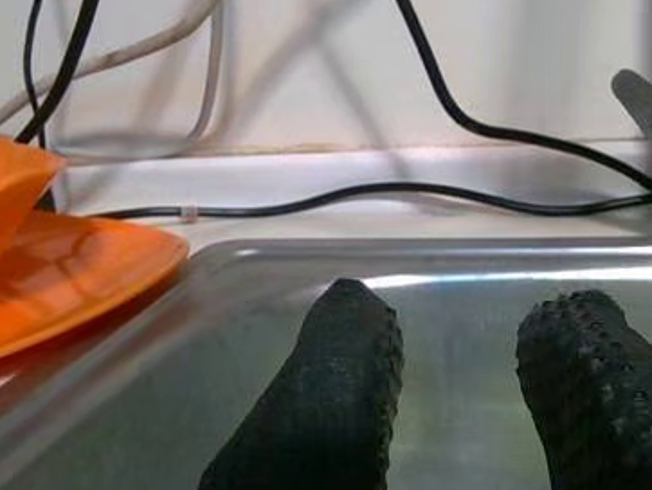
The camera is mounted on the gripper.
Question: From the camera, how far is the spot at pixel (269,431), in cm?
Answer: around 7.0 cm

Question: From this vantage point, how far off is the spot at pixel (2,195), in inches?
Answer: around 12.0 in

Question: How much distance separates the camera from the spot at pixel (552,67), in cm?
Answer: around 39.7 cm

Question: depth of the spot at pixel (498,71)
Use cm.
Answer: around 40.7 cm

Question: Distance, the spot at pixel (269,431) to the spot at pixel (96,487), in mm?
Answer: around 210 mm

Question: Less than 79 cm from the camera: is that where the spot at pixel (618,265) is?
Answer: yep

